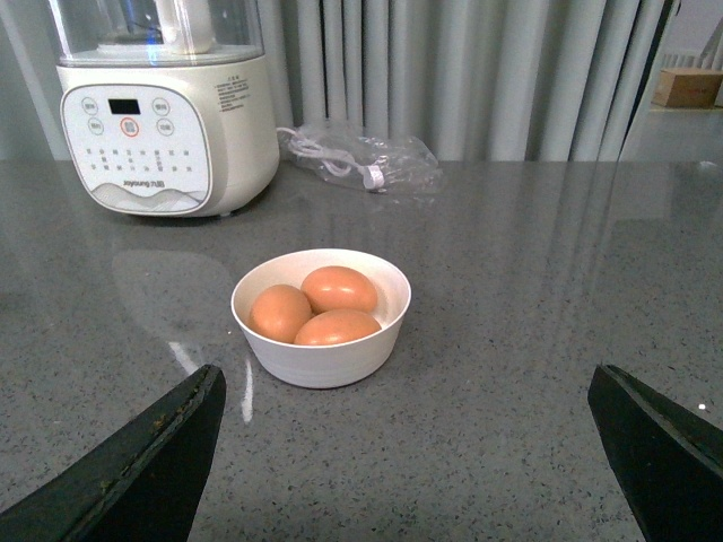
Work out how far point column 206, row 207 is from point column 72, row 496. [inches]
17.6

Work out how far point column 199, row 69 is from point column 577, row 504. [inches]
17.8

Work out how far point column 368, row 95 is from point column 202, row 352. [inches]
19.8

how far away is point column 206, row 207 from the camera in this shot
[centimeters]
47.7

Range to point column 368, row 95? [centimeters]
67.8

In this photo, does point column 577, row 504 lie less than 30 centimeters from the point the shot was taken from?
yes

